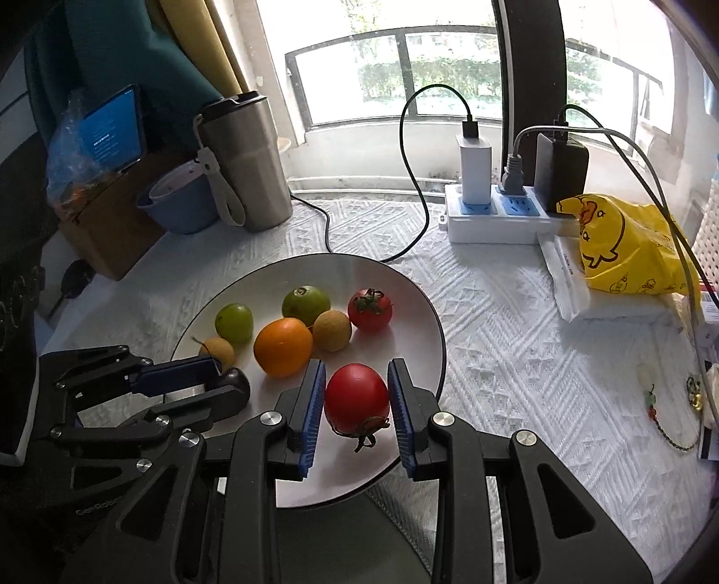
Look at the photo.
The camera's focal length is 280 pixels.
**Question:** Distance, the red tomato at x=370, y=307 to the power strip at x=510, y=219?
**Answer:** Approximately 5.9 in.

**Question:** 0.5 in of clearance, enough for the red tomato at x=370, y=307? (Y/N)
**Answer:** N

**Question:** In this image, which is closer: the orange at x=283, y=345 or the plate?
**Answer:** The nearer one is the plate.

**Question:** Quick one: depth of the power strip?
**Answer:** It's about 8.1 in away.

